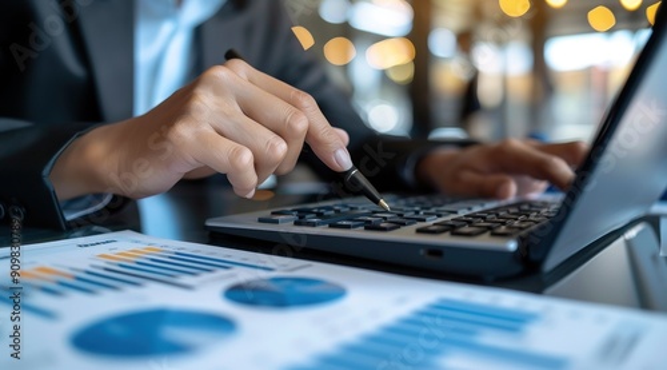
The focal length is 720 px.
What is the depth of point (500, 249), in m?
0.443
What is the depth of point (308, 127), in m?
0.638
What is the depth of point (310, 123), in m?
0.639
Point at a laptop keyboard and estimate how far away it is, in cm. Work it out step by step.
Position in the image: (423, 217)
Endpoints: (258, 219), (554, 214)
Size in pixels = sqrt((554 - 258)^2 + (219 - 214)^2) = 296 px
Real size ≈ 24.0 cm
Distance from the camera = focal length * real size / size in pixels = 720 * 24.0 / 296 = 58.4 cm
